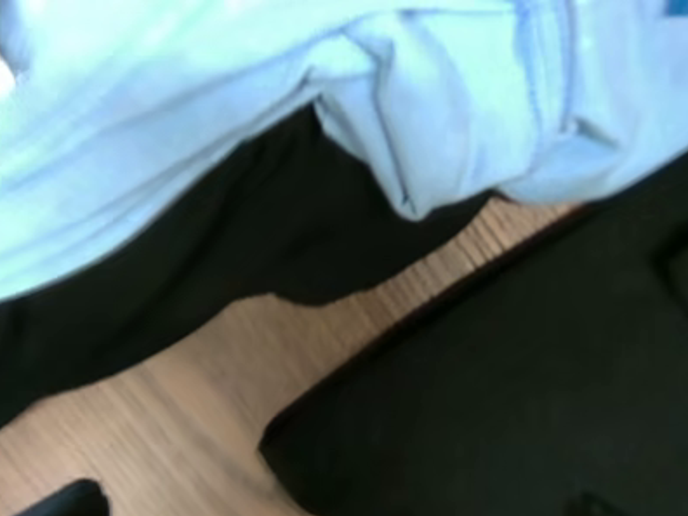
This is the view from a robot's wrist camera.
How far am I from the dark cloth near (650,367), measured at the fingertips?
13.9 centimetres.
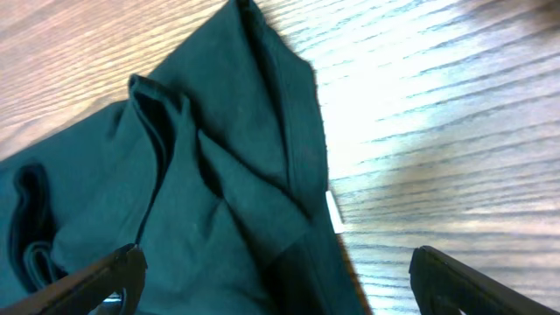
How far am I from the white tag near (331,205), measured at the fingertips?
8.6 centimetres.
